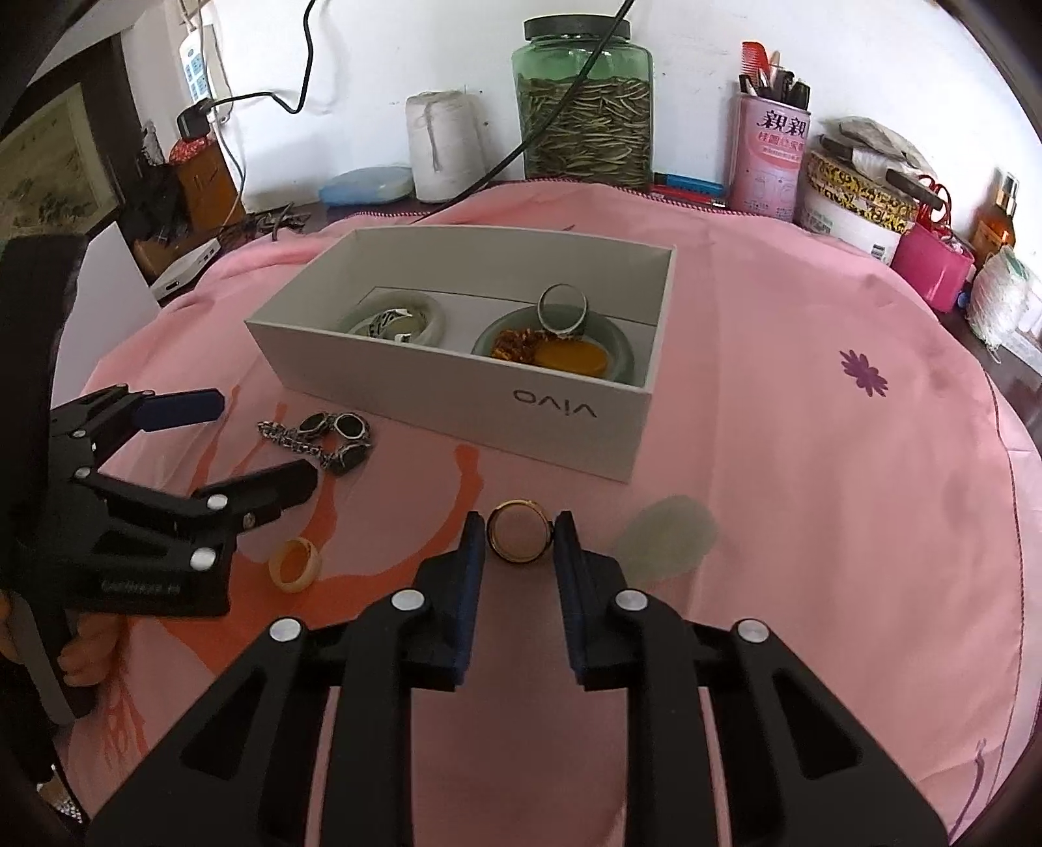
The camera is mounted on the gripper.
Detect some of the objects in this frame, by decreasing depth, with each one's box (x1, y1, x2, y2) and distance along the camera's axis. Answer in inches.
- white paper roll: [406, 91, 486, 203], 12.2 in
- white vivo box: [247, 225, 674, 481], 8.1 in
- pink pen holder can: [728, 94, 811, 222], 7.9 in
- silver ring: [367, 308, 428, 343], 7.2 in
- silver black bracelet: [257, 412, 372, 476], 6.4 in
- beige ring: [268, 538, 322, 594], 4.8 in

